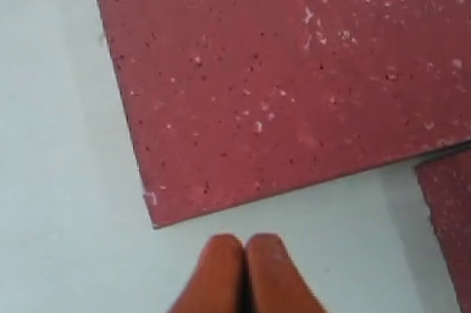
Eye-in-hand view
<question>How far does the TCP still need to travel forward to reach the level of the speckled brick at column 310, row 43? Measure in centimetres. Just the number.</question>
<answer>14.3</answer>
<question>Which side of the fingers is the speckled brick at column 310, row 43 on, and how far over? Measure in centimetres. Just the number. Count right as positive.</question>
<answer>2.8</answer>
<question>If I want the jaws centered on the speckled brick at column 310, row 43 vertically in the wrist view, how far up or down do I go? Measure in centimetres. Just the number. Count down as positive.</question>
<answer>-1.6</answer>
